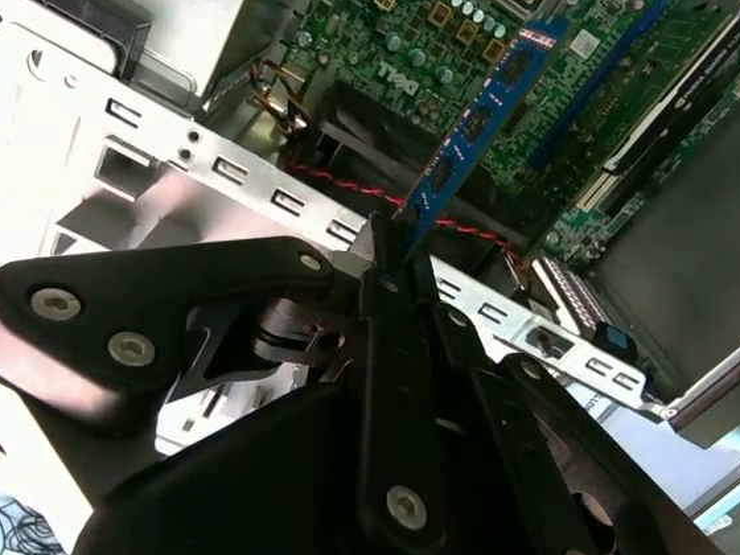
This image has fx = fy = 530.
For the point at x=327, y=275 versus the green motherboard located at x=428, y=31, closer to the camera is the point at x=327, y=275.
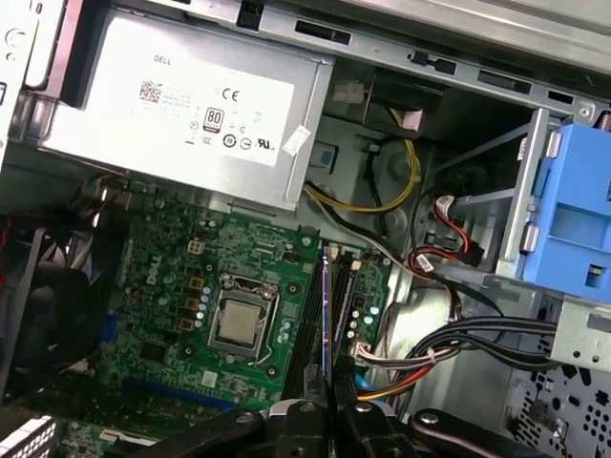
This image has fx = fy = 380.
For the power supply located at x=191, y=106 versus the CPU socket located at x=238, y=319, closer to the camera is the power supply.
